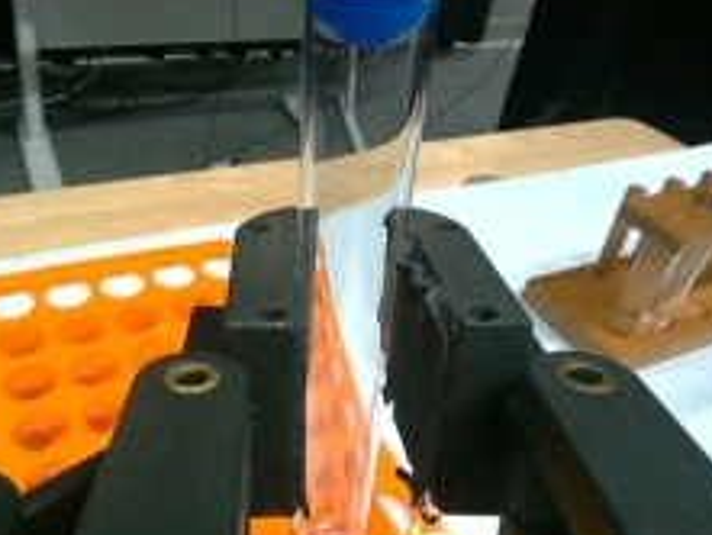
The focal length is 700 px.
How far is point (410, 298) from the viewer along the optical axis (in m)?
0.086

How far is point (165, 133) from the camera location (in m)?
1.830

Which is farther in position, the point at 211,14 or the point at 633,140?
the point at 211,14

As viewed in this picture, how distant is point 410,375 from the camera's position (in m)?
0.085

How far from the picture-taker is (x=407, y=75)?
65 mm

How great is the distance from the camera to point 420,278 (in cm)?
8.6

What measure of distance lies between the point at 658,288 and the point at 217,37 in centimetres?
161.0

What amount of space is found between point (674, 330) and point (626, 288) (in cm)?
4.7

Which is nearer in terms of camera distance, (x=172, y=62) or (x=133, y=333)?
(x=133, y=333)

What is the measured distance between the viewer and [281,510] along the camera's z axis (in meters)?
0.086

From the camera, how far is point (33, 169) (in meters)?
1.526

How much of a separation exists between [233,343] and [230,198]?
417 millimetres

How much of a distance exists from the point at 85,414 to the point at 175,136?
1.695 meters

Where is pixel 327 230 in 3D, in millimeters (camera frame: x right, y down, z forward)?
(-3, -4, 73)

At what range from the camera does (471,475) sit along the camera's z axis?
0.082 metres

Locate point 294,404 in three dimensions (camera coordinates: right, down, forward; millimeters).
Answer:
(-7, 16, 80)

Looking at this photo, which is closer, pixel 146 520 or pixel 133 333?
pixel 146 520
